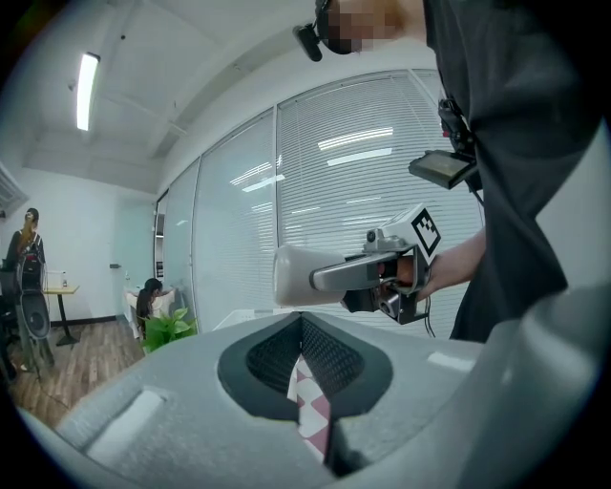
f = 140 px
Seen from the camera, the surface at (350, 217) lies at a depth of 72.3 centimetres.
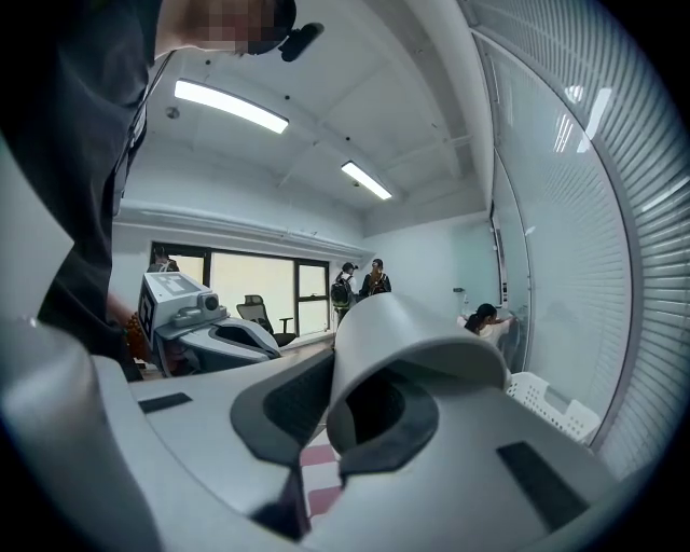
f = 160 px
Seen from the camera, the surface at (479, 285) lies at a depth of 275.3 centimetres.
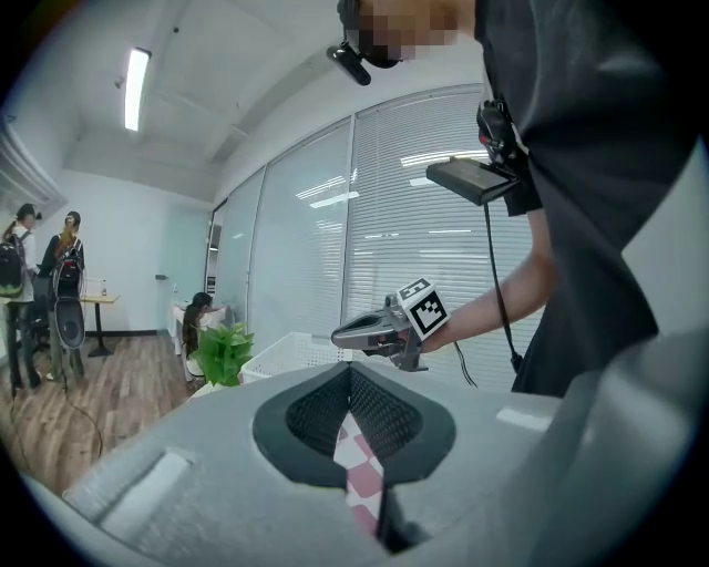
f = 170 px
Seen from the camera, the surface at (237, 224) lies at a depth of 183.8 centimetres.
